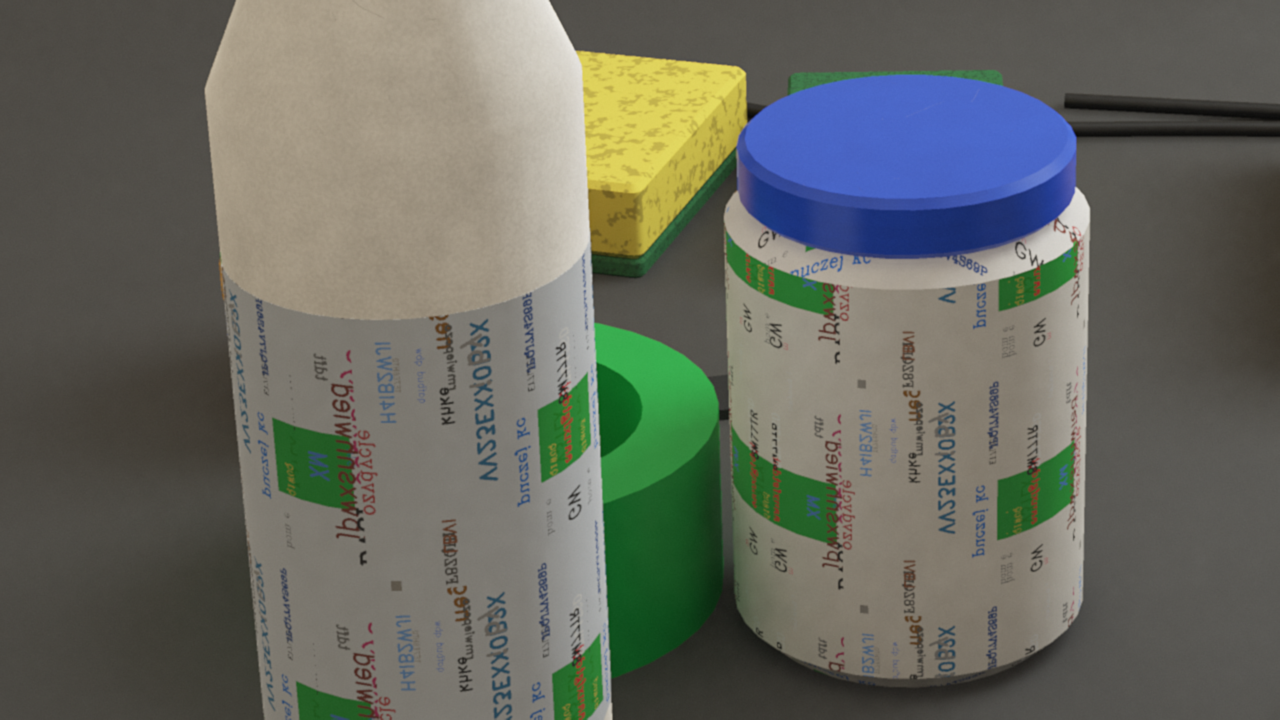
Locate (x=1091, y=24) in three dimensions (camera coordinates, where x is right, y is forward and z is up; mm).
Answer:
(157, 1268, 116)

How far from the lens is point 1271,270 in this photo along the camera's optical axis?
3.546ft

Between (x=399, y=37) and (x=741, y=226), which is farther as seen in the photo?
(x=741, y=226)

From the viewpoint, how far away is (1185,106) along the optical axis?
1.188 metres

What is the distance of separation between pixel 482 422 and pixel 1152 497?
280 millimetres

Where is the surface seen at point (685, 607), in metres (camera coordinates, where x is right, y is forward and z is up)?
(0.011, 0.896, -0.061)

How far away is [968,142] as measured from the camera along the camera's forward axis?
0.847 m

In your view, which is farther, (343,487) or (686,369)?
(686,369)

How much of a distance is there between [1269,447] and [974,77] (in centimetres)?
22.1

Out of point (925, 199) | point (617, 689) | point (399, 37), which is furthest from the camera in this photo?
point (617, 689)

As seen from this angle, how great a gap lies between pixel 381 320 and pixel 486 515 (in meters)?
0.049

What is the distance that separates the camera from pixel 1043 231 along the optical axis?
2.748 feet

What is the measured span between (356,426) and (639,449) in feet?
0.547

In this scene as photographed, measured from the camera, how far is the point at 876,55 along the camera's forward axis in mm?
1249

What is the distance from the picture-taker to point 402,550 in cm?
74.2

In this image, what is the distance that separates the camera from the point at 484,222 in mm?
716

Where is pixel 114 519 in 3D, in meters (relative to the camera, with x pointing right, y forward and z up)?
(-0.139, 0.967, -0.042)

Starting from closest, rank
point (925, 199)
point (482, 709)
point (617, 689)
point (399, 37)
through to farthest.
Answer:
point (399, 37) → point (482, 709) → point (925, 199) → point (617, 689)

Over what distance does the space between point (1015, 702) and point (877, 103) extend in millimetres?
146

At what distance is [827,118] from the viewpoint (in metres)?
0.863

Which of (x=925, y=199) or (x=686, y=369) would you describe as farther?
(x=686, y=369)

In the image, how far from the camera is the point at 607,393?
3.061ft

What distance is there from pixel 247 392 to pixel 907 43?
1.809 feet
